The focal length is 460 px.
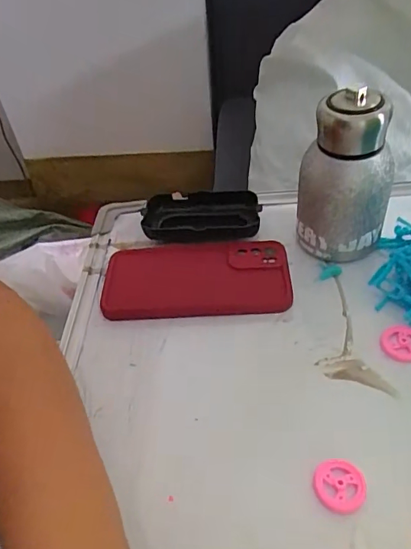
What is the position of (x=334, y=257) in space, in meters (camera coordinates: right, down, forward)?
(0.112, -0.014, 0.402)

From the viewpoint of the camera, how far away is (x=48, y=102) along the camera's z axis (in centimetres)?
112.8

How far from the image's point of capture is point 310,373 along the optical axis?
0.33 metres

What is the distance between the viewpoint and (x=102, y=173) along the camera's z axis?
1.24m

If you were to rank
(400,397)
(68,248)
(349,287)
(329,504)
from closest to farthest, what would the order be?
(329,504) → (400,397) → (349,287) → (68,248)

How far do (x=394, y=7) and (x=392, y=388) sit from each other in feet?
2.29

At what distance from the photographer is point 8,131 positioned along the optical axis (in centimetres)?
119.7

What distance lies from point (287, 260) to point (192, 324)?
10.5 centimetres

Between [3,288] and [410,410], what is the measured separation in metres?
0.30

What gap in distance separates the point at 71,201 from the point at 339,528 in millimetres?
1214

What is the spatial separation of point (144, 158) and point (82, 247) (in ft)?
1.60

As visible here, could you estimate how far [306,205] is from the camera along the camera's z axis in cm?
38.6

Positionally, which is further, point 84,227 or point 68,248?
point 84,227

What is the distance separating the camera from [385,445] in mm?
295

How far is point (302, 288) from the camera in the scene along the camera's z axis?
39.2cm

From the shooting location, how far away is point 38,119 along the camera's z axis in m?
1.18

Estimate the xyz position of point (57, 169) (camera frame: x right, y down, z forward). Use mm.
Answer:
(-412, -292, 1276)

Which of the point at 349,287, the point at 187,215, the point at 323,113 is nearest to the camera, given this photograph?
the point at 323,113

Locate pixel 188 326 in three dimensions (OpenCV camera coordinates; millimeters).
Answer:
(-14, 43, 380)

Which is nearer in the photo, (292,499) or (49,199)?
(292,499)

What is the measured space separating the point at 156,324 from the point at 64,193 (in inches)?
41.13

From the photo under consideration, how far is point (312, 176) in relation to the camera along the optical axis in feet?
1.21
